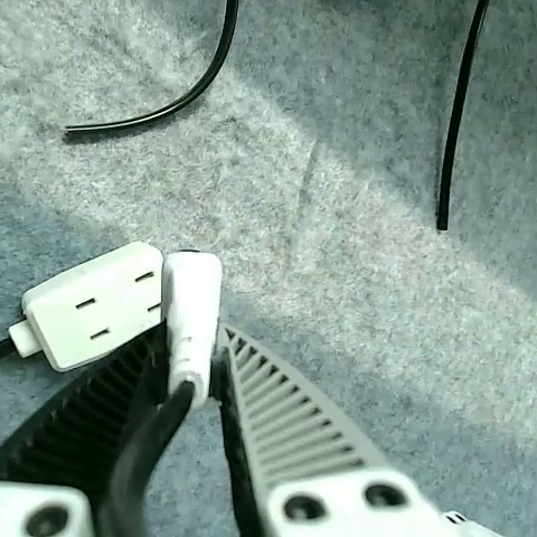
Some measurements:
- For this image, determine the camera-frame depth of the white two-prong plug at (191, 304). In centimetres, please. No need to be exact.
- 12 centimetres
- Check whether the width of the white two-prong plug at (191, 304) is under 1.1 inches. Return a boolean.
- true
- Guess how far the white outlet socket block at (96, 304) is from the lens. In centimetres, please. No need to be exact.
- 17 centimetres
